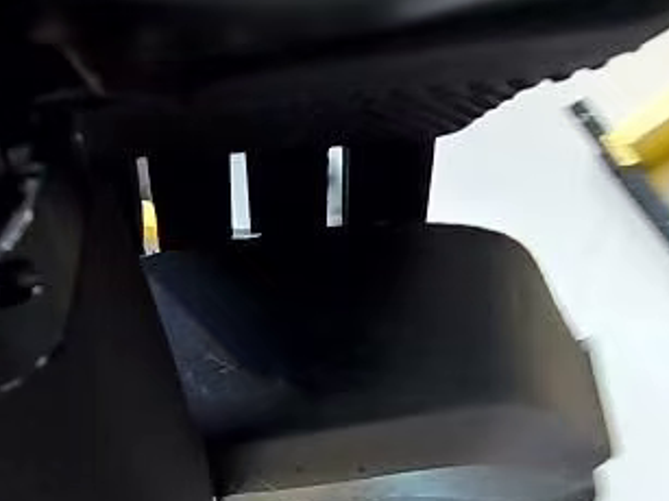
I'd like the distance from the camera to the point at (x=155, y=367). Use centimetres. Digits only. -> 7.4
Give the 3D distance separating the point at (x=454, y=242) and the point at (x=447, y=59). Use centimetres. Digits only. -> 4.8
Between the point at (x=454, y=242) and the point at (x=35, y=473), which is at greater depth? -> point at (x=454, y=242)
In this picture, how far from the camera is the point at (x=173, y=467) (centimetres)? Digits only. -> 7.5
depth from camera for the point at (x=59, y=495)
Use centimetres. Digits only. -> 6.5
The point at (x=33, y=475) is how far from the point at (x=59, y=495) (centimetres)? Digits only. -> 0.4
